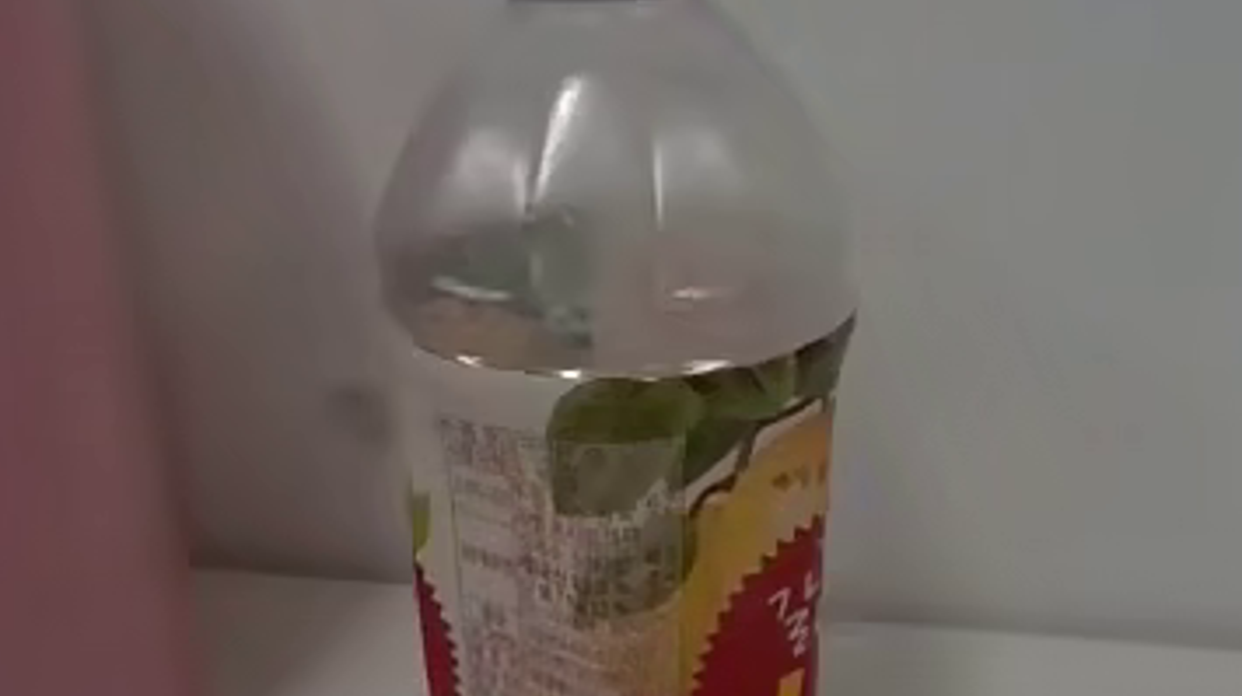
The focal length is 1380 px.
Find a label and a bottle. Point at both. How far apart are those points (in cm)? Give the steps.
Label: at (617, 638), depth: about 18.8 cm
Bottle: at (617, 295), depth: about 17.0 cm
Gap in the image plane: about 4.4 cm
Depth gap = 18.8 - 17.0 = 1.8 cm
Distance = sqrt(gap in the image plane^2 + depth gap^2) = sqrt(4.4^2 + 1.8^2) = 4.8 cm
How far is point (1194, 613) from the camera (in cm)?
35.1
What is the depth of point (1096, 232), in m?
0.312
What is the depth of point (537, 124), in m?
0.170
